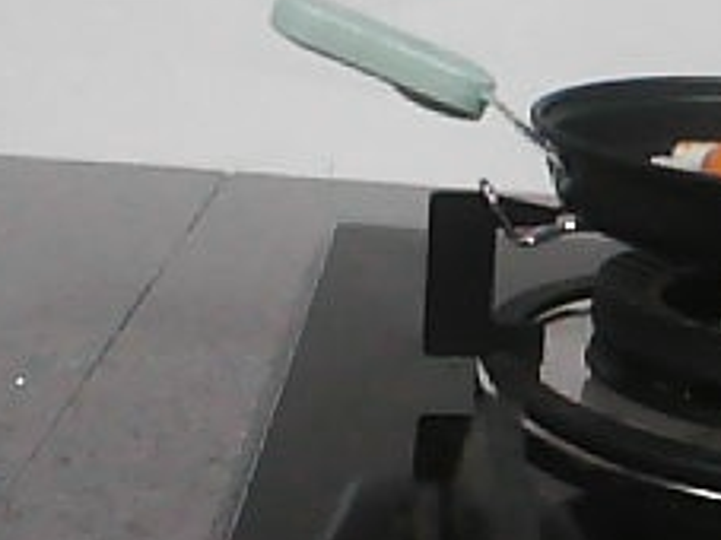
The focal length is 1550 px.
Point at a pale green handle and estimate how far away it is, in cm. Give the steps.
Location: (433, 74)
Endpoints: (273, 7), (489, 100)
Size in the image = √((489 - 273)² + (100 - 7)²) = 235 px
Physical size ≈ 6.4 cm
Depth = focal length × physical size / size in the image = 1550 × 6.4 / 235 = 42.2 cm
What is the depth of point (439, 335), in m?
0.457
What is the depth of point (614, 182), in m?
0.410
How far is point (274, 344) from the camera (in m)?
0.513
